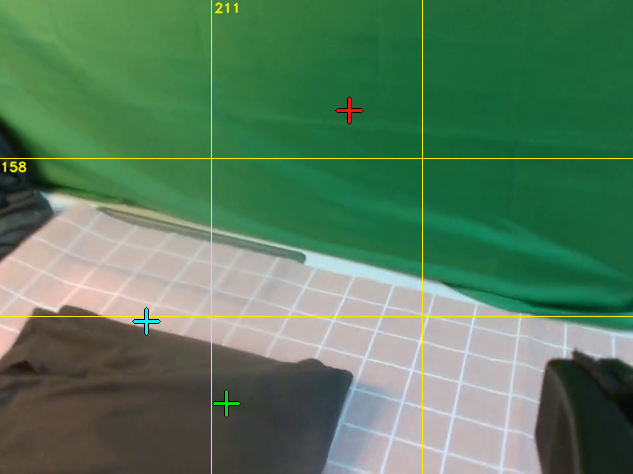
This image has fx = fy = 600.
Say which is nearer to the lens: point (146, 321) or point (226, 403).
Pretty sure it's point (226, 403).
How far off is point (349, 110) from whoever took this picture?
Approximately 0.624 m.
